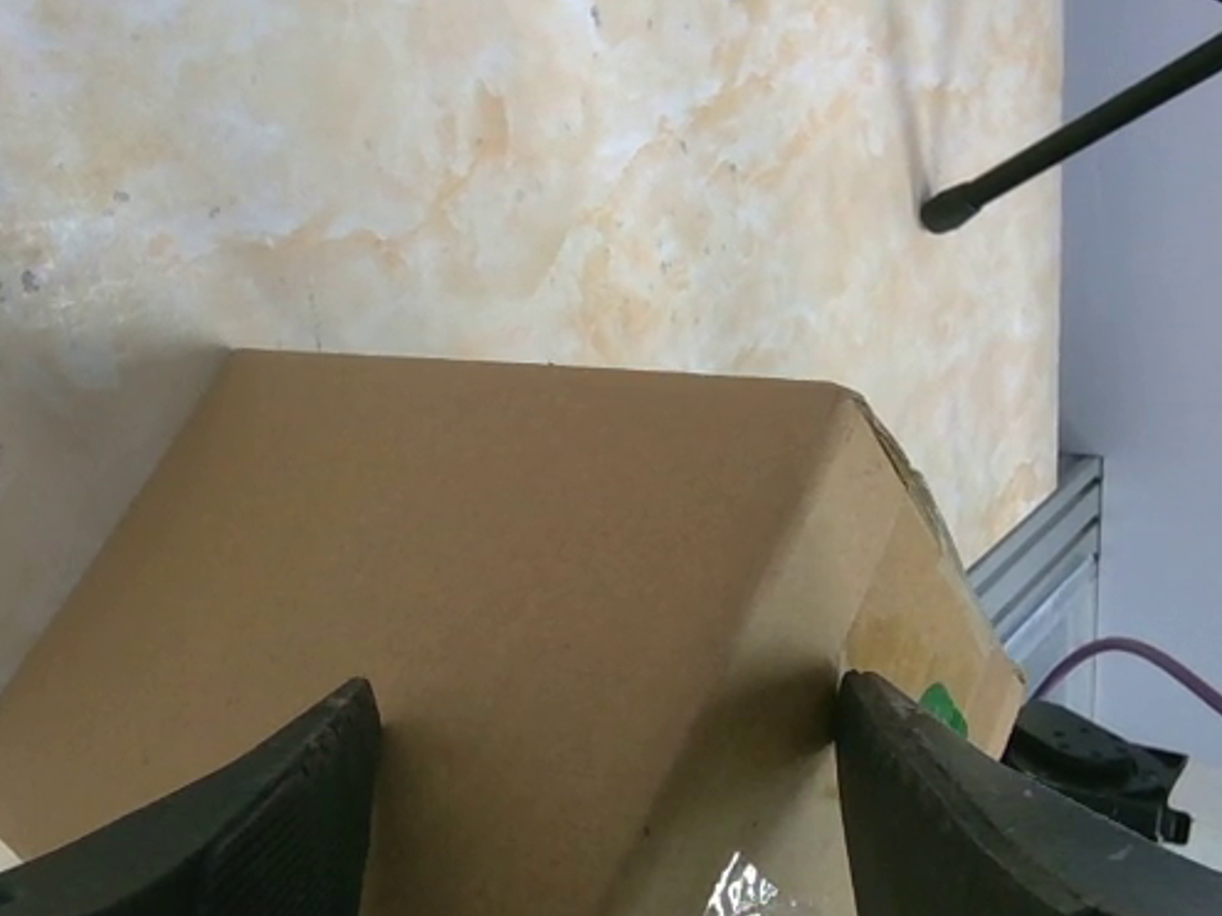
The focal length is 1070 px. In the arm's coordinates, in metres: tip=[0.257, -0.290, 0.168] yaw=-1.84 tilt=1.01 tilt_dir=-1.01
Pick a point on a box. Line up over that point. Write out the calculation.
Box: at (598, 554)
Going straight down, the gripper lands at: (612, 698)
Offset right in the image ≈ 0.002 m
Offset up in the image ≈ 0.020 m
Image right, in the arm's axes = (cos(yaw), sin(yaw)) = (cos(-1.84), sin(-1.84)) = (-0.266, -0.964)
Image up, in the arm's axes = (-sin(yaw), cos(yaw)) = (0.964, -0.266)
Move = offset right × image right + offset up × image up = 0.002 × (-0.266, -0.964) + 0.020 × (0.964, -0.266) = (0.019, -0.007) m
New position = tip + move = (0.257, -0.290) + (0.019, -0.007) = (0.276, -0.297) m
Distance to move = √(0.019² + (-0.007)²) = 0.02025 m
Already lined up (within 0.02 m)? 0.02025 ≥ 0.02, so no
